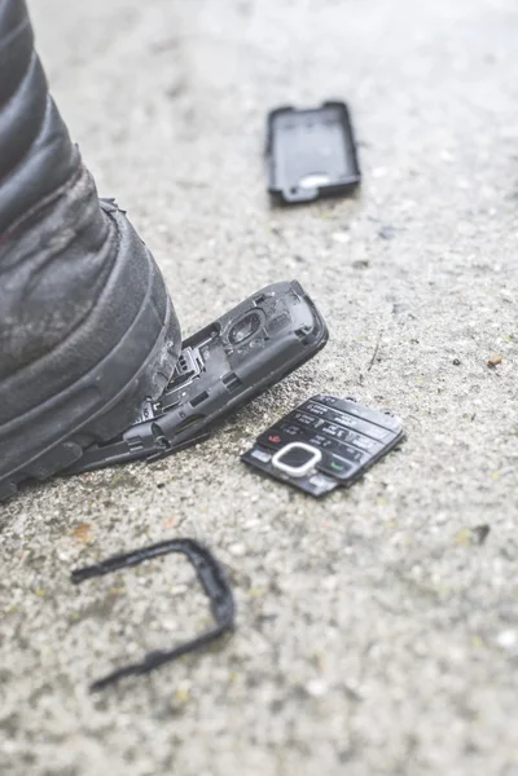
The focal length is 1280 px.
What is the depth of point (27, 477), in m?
0.393
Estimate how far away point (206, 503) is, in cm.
38.2
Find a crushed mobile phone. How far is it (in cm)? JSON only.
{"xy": [220, 374], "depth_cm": 40.4}
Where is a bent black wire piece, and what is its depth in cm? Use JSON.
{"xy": [207, 582], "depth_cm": 35.6}
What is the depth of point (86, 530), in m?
0.380
